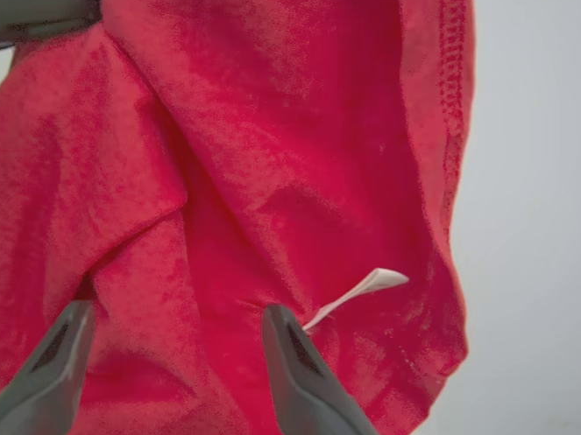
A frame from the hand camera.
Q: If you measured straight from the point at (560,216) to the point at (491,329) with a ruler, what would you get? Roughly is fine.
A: approximately 16 cm
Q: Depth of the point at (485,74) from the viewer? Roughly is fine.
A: approximately 57 cm
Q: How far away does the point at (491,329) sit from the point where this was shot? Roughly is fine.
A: approximately 63 cm
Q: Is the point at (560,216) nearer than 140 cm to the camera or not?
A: yes
